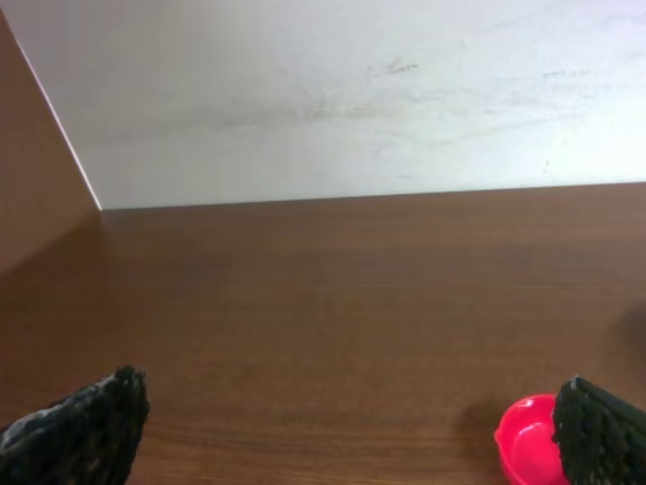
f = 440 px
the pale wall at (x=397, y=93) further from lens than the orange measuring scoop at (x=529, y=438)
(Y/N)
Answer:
Y
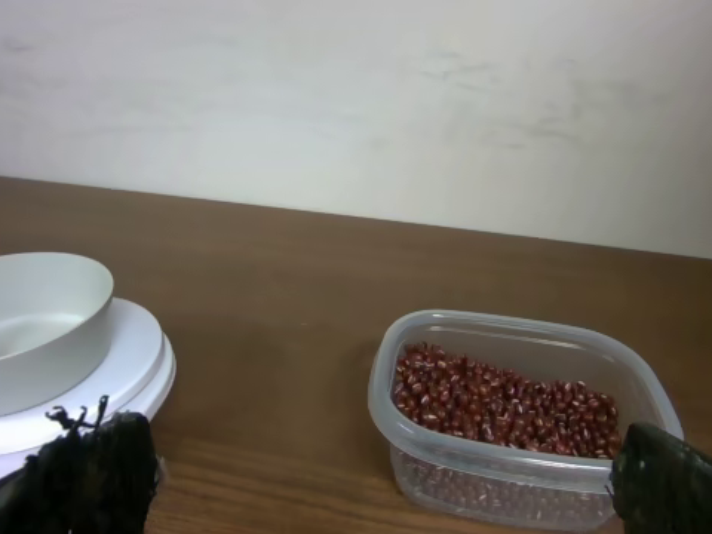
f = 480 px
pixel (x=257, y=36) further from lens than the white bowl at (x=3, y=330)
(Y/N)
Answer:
Y
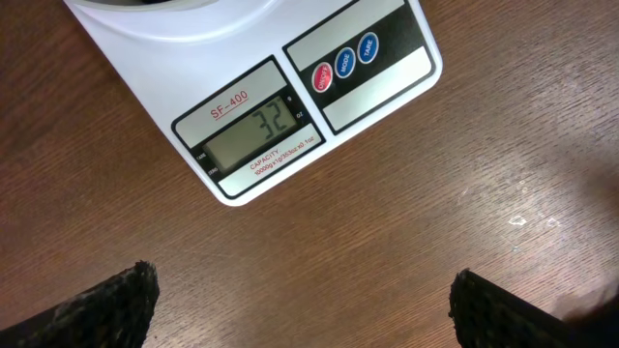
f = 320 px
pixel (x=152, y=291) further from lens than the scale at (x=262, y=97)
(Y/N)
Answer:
N
